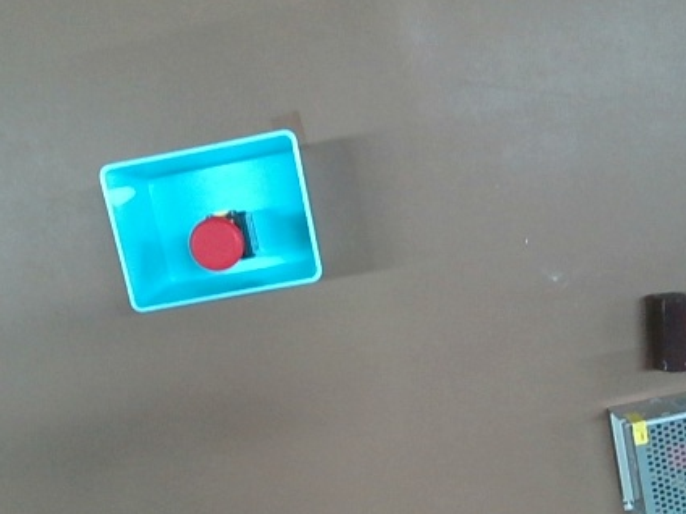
The physical width of the red button at pixel (217, 241) comes out to 3.8 cm.
From the viewpoint of this photo, the red button at pixel (217, 241) is 44.3 cm away.
